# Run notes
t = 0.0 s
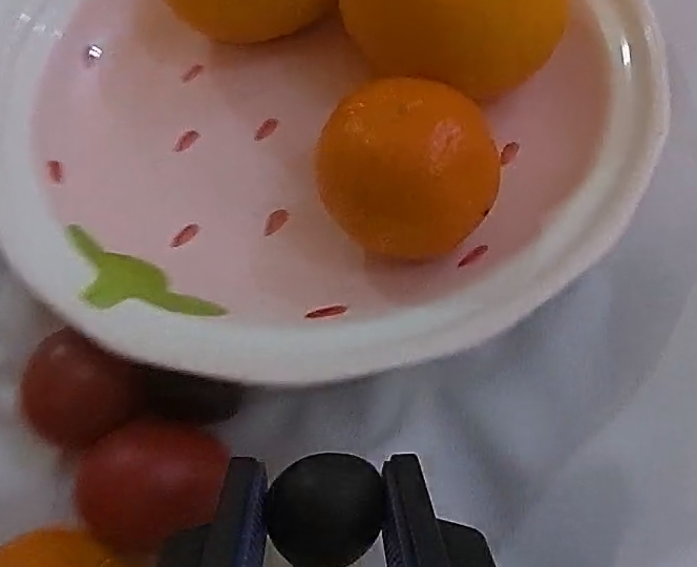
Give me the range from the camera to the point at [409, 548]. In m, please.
0.090 metres
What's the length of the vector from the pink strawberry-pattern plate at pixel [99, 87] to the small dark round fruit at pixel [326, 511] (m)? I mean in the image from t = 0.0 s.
0.157 metres
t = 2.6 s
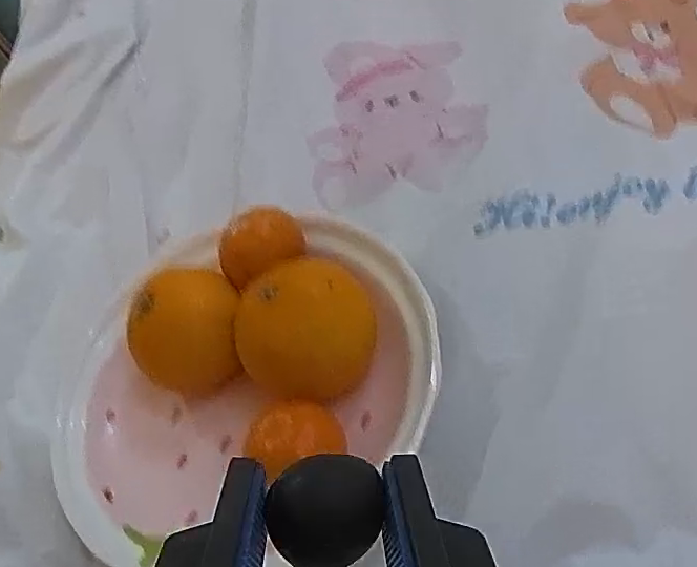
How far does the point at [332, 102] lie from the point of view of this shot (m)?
0.406 metres
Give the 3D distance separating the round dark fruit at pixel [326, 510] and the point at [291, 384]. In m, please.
0.165 metres
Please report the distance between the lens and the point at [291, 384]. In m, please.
0.272 metres
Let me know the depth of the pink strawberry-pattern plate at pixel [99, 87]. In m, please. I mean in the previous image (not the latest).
0.195 metres
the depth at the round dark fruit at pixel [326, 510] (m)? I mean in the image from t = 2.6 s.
0.109 metres
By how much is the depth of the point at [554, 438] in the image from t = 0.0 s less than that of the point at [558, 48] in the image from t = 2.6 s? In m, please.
0.216 metres
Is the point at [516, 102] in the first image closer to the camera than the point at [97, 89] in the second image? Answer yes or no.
Yes
